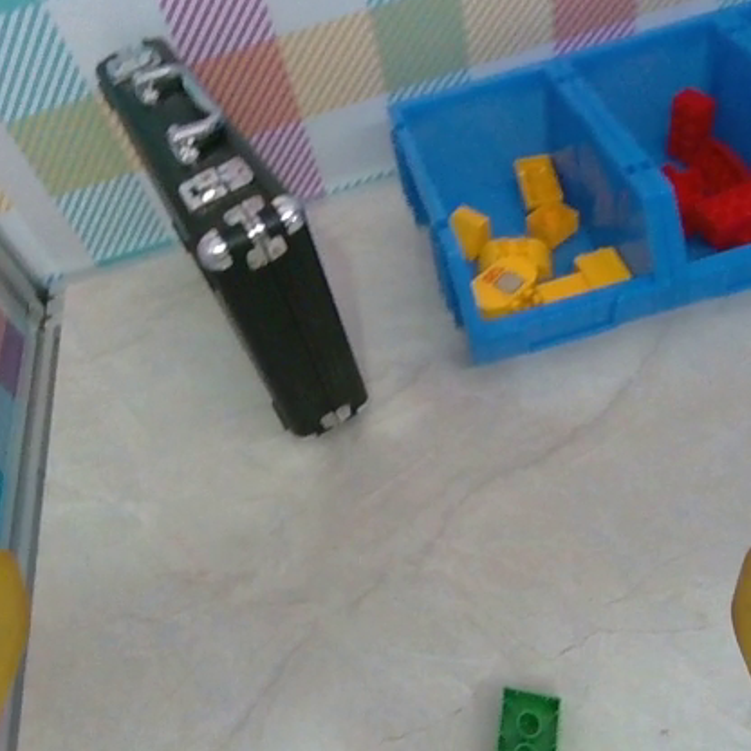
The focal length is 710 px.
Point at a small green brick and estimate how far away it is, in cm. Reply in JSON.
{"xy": [533, 719], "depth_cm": 37.8}
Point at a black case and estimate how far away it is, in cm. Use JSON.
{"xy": [241, 222], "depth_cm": 39.2}
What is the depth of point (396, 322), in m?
0.610
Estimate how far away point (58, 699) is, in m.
0.454
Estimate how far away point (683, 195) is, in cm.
57.0
